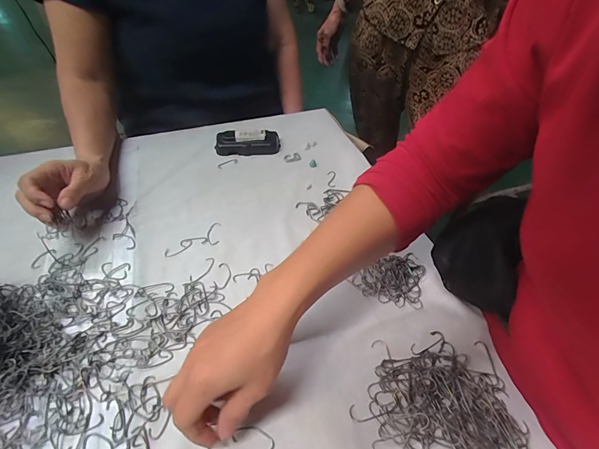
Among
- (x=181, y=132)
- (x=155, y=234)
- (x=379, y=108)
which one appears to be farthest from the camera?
(x=379, y=108)

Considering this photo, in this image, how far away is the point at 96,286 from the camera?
1.310 ft

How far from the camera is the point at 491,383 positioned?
33.1 cm

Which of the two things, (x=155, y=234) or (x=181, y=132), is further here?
(x=181, y=132)

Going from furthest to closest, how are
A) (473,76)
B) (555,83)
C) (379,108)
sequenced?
(379,108), (473,76), (555,83)

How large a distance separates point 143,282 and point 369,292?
0.26 m

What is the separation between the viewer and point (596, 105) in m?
0.16

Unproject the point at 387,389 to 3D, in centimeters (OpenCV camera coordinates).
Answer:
(8.3, 15.6, 32.5)

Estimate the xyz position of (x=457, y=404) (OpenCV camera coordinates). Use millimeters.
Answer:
(141, 161, 308)

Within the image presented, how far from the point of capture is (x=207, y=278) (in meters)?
0.41

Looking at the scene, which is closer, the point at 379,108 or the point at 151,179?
the point at 151,179

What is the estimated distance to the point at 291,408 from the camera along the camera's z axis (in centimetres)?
31.3

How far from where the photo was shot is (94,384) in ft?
1.06

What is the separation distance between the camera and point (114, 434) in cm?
29.7

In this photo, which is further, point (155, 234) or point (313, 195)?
point (313, 195)

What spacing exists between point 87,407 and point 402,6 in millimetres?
1097

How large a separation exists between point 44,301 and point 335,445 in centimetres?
34.0

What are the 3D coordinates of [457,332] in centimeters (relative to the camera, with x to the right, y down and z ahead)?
(16.7, 11.5, 36.4)

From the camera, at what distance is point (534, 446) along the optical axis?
0.29 meters

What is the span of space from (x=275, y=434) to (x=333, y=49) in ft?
3.81

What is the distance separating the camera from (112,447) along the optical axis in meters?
0.29

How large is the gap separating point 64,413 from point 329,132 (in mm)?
551

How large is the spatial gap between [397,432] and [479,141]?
25.2cm
